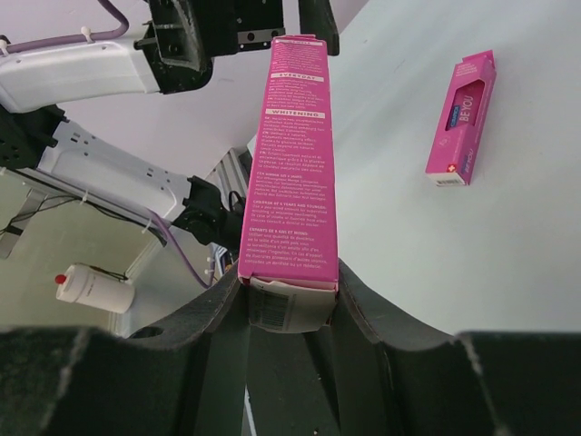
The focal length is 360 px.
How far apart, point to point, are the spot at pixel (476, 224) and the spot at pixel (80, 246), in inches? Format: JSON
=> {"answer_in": 37.9}
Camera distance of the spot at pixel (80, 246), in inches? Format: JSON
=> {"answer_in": 37.3}
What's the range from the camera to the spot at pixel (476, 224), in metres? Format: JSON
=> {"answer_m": 0.371}
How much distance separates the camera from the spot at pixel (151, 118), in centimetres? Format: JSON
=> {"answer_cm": 79.7}
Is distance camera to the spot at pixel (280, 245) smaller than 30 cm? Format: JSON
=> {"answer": true}
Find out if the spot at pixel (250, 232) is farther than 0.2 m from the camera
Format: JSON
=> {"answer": false}
